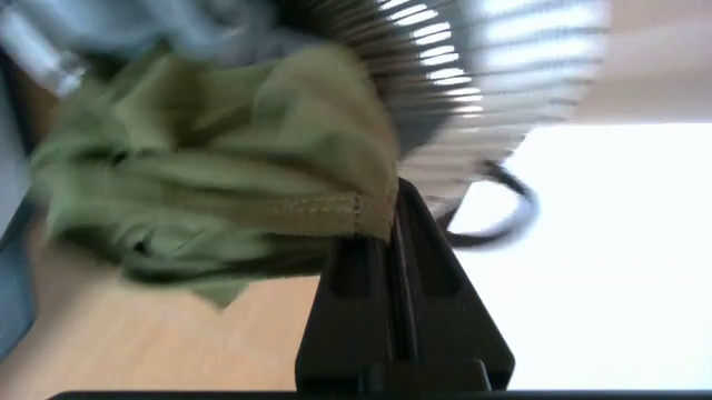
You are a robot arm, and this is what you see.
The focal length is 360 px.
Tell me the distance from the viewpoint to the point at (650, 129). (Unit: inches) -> 23.6in.
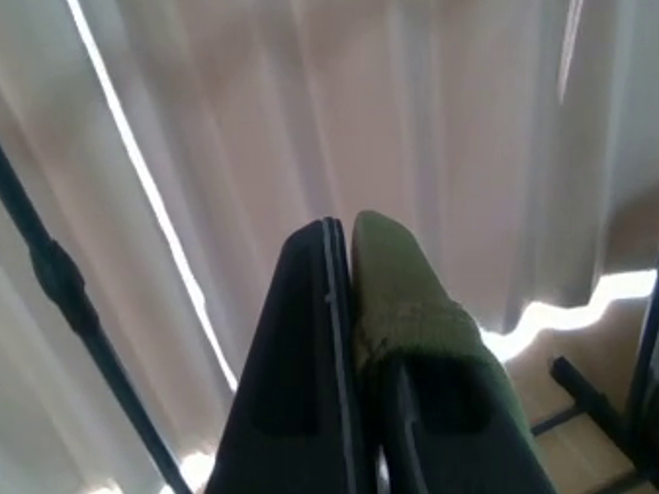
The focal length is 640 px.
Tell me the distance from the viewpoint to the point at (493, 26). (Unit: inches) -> 35.3in.
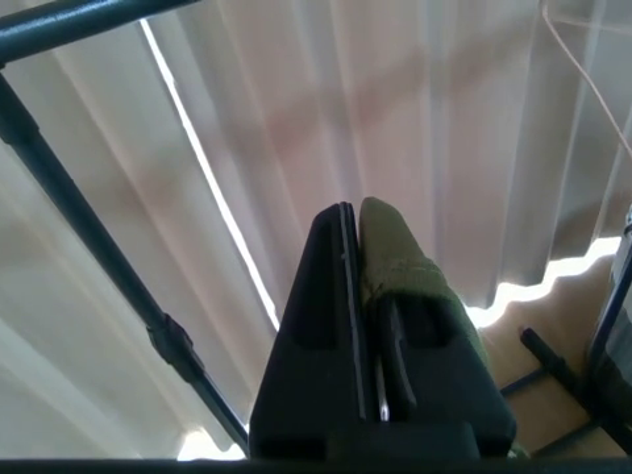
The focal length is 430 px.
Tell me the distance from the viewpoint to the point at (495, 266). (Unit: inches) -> 42.1in.
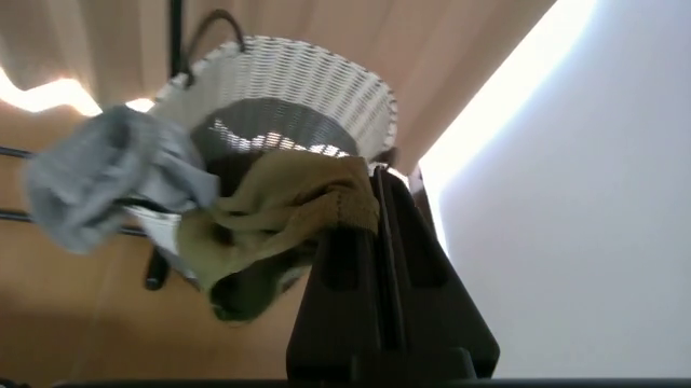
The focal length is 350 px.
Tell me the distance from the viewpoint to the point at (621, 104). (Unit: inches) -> 24.6in.
